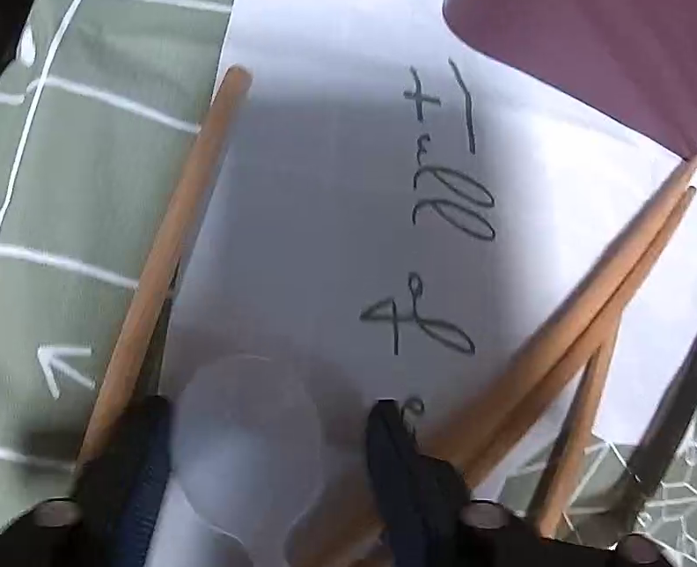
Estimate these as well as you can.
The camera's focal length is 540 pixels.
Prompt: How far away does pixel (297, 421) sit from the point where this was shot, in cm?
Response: 12.5 centimetres from the camera.

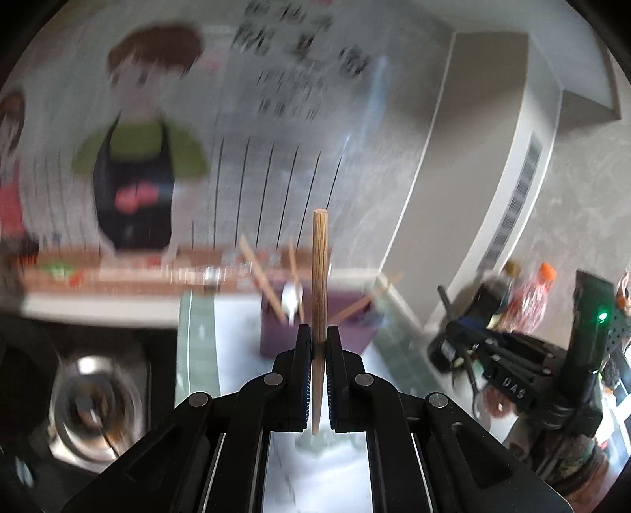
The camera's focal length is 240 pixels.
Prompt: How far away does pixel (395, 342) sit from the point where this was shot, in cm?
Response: 47.0 centimetres from the camera.

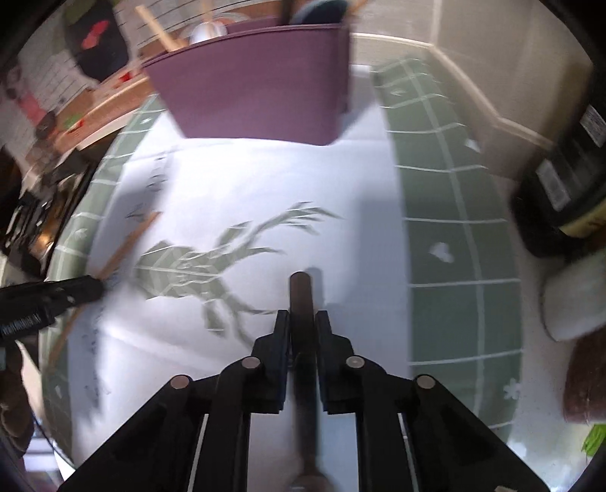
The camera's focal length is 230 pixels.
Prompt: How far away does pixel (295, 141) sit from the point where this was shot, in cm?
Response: 18.5 centimetres from the camera.

